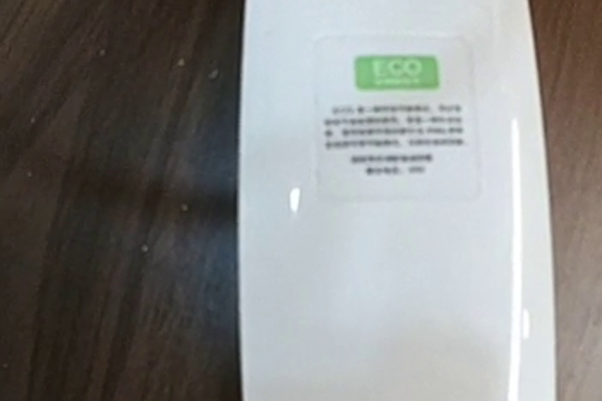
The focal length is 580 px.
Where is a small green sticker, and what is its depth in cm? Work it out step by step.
Pixel: (403, 72)
Edge pixels: (355, 72), (438, 72)
Span in the image = 438 - 355 = 83 px
Actual span: about 1.5 cm
Distance from the camera = focal length * actual span / span in the image = 580 * 1.5 / 83 = 10.5 cm
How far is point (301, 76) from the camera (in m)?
0.097
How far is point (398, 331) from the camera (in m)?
0.094
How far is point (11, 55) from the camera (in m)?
0.115
